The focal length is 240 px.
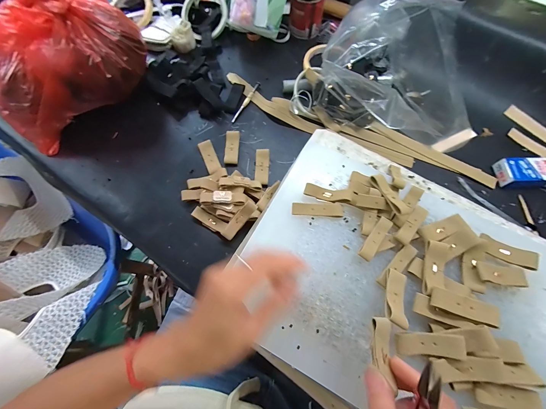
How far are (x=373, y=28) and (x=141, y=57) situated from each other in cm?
36.2

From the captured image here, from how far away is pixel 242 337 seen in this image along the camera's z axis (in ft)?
0.63

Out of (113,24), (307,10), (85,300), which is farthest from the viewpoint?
(307,10)

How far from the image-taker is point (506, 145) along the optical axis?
0.41 metres

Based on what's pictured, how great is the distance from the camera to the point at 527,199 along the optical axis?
37.3 centimetres

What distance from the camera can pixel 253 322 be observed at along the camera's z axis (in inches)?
7.83

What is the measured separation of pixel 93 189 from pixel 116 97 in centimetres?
15.4

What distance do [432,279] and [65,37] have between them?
1.766 ft

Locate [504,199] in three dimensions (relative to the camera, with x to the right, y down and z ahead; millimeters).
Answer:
(351, -8, 370)

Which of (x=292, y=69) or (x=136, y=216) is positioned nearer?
(x=136, y=216)

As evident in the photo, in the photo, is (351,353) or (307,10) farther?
(307,10)

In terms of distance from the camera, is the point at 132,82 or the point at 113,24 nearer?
the point at 113,24

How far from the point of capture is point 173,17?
0.48m

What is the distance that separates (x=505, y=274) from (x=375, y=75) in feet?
1.14

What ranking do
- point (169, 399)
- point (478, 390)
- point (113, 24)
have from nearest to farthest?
1. point (478, 390)
2. point (169, 399)
3. point (113, 24)

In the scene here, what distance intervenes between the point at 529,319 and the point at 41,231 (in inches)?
31.64

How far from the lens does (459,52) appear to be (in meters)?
0.43

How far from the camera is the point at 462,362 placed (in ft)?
0.78

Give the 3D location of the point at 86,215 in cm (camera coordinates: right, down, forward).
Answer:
(-38.5, 2.3, 50.3)

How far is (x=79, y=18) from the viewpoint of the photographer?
32.2 centimetres

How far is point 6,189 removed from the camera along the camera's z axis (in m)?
0.49

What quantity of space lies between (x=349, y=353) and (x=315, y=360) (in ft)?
0.12

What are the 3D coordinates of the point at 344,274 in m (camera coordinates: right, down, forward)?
(0.082, 0.082, 0.282)
